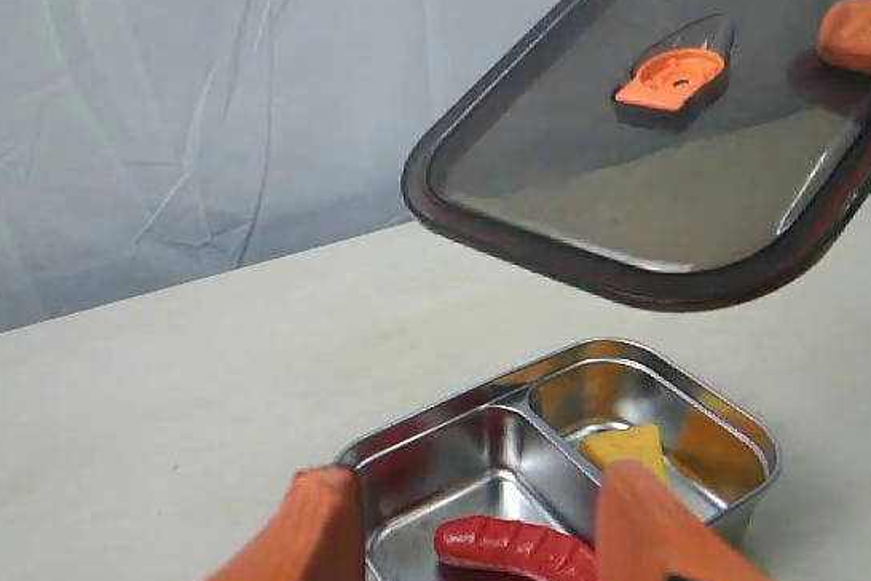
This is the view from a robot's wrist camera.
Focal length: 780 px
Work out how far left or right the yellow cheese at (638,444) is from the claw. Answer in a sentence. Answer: To line the gripper up with the yellow cheese at (638,444), it needs to move 10 cm right.
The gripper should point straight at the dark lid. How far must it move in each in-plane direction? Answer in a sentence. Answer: Aiming the tool tip at the dark lid without moving forward requires 5 cm right and 4 cm up.
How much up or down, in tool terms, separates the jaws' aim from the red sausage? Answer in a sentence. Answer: Aligning the fingers with the red sausage, as seen in the wrist camera, takes a vertical move of 19 cm down.
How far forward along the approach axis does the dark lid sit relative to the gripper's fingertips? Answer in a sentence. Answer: The axial distance from the jaws to the dark lid is 10 cm.
